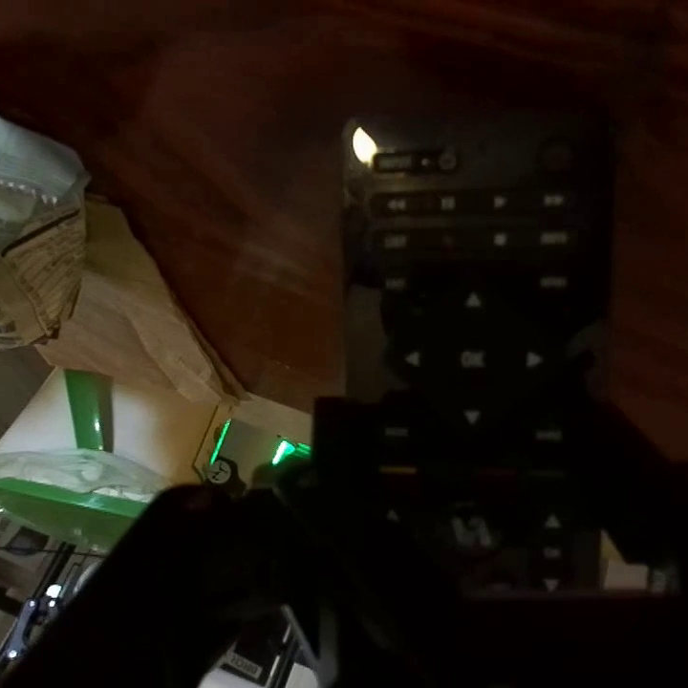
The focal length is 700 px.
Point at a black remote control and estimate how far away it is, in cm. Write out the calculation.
Location: (475, 192)
Opposite edges: (347, 353), (603, 353)
Size in the image = 603 − 347 = 256 px
Real size ≈ 5.6 cm
Depth = focal length × real size ÷ size in the image = 700 × 5.6 ÷ 256 = 15.3 cm
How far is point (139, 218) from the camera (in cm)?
26.1
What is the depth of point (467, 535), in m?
0.156
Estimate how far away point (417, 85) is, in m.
0.166
